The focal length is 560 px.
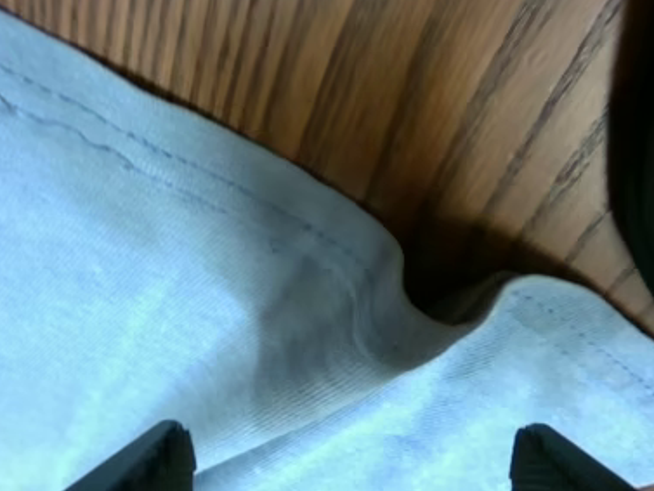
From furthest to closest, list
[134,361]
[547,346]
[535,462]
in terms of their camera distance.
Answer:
[134,361]
[547,346]
[535,462]

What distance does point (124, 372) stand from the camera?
0.144 meters

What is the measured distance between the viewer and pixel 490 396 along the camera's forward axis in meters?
0.130

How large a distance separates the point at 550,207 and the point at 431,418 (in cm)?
6.4

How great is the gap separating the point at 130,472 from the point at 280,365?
2.39 inches

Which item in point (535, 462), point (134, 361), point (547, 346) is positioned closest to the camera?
point (535, 462)

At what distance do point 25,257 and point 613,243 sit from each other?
12.1 cm

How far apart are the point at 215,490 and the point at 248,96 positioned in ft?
0.408

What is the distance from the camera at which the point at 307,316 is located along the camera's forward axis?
4.82 inches

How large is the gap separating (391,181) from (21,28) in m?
0.066

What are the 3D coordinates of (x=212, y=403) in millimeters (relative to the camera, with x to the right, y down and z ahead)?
(-29, 40, 145)

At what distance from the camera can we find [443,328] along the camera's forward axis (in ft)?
0.359

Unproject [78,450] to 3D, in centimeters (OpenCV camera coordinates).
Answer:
(-7.5, 6.2, 17.2)

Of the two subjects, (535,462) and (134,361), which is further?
(134,361)

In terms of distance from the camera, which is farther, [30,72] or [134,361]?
[134,361]

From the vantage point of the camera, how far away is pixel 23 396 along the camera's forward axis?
15.7 cm

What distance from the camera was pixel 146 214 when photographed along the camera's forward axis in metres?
0.112

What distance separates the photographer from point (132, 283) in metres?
0.124

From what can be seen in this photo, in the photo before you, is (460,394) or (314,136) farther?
(460,394)

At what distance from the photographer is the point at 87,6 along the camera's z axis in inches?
3.48

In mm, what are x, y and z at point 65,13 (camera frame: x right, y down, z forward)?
(-41, -37, 90)

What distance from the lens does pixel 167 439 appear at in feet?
0.278
